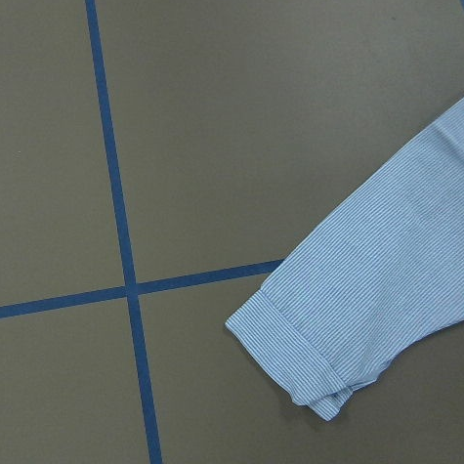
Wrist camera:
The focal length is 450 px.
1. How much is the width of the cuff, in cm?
I'd put it at 4.3 centimeters.
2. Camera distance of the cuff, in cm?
39.0 centimeters or so.
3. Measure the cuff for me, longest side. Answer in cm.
Best guess, 11.5 centimeters.
